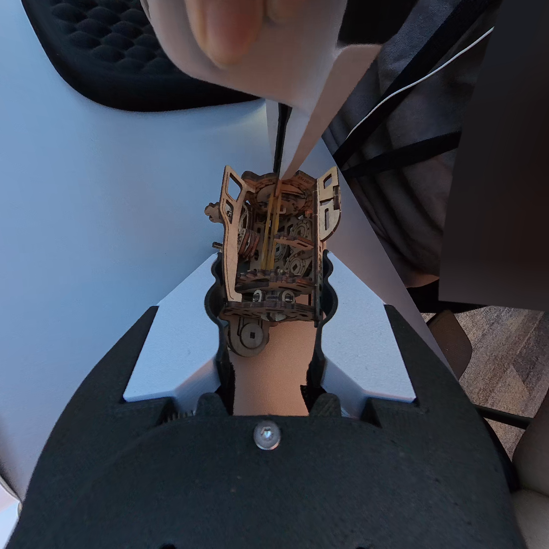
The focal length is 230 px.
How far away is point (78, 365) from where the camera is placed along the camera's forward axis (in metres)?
0.13

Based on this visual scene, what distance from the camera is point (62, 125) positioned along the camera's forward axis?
0.15 meters

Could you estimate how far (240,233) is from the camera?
0.427ft

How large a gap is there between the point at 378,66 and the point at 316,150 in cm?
7.6

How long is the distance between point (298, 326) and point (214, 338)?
11.5 cm

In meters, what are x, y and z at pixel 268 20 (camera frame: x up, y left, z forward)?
(0.065, 0.001, 0.058)

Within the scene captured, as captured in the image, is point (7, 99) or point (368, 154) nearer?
point (7, 99)

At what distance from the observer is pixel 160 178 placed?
0.561 ft

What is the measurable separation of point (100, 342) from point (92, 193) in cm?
9.7

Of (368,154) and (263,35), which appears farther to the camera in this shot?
(368,154)

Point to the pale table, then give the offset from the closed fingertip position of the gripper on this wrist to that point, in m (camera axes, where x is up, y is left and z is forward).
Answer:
(89, 208), offset (0.029, 0.120, -0.003)

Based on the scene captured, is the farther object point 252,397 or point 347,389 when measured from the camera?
point 252,397

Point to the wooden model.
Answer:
(273, 243)

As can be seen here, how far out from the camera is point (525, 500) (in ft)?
0.58

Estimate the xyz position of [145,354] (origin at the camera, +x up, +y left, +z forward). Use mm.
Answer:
(-25, 41, 72)

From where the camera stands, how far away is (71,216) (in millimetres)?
145

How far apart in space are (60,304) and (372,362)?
6.56 inches

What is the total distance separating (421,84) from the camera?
0.18 metres

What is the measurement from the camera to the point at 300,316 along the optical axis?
115 mm
